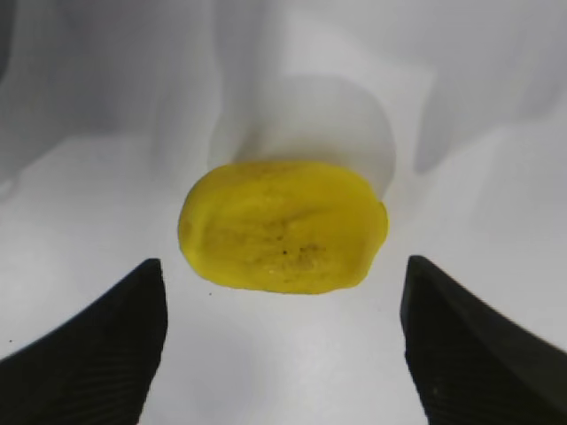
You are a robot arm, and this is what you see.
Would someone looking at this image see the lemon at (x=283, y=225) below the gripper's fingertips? no
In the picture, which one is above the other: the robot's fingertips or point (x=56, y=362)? the robot's fingertips
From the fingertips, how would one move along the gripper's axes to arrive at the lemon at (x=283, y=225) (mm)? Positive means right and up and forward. [+1, +14, +11]
